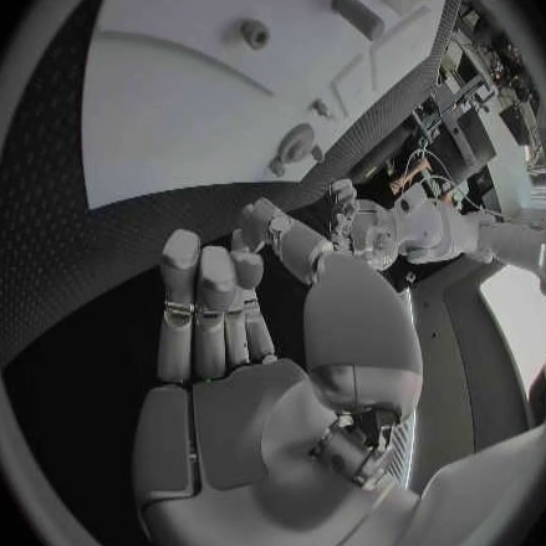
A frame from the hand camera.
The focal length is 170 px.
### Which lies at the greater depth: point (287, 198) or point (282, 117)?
point (287, 198)

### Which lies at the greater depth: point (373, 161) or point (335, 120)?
point (373, 161)

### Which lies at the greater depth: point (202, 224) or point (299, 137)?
point (202, 224)

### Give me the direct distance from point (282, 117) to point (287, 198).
about 29.4 centimeters

